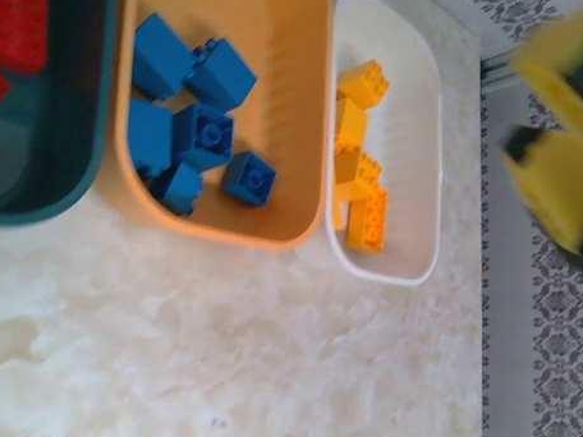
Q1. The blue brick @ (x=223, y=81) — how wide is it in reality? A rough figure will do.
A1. Maybe 5 cm.

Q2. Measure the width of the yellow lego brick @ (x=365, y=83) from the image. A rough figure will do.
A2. Looks like 4 cm.

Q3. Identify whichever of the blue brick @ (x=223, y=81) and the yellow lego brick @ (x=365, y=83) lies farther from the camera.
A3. The yellow lego brick, by depth.

